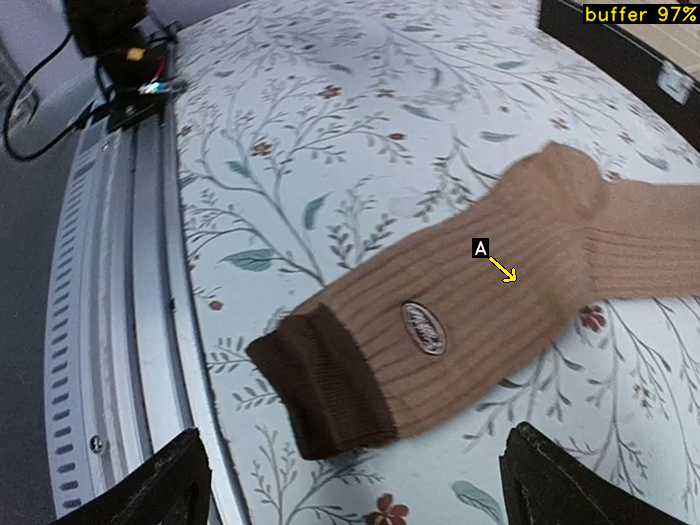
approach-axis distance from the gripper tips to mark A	0.080m
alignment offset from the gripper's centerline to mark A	Right by 0.074m; up by 0.010m
